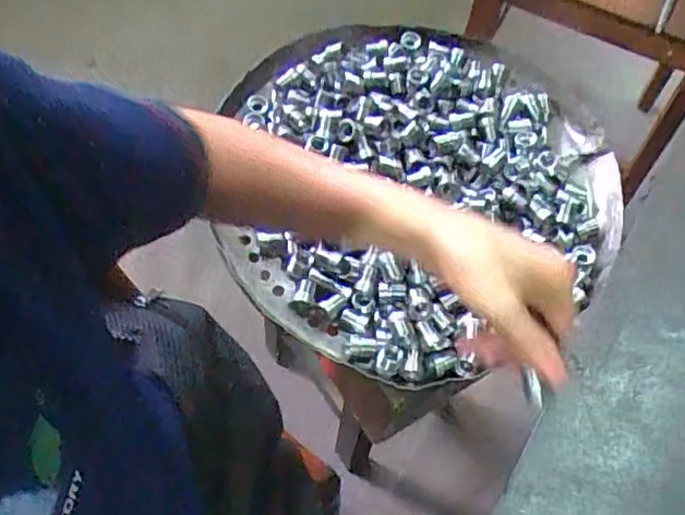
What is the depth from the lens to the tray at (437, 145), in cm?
59.8
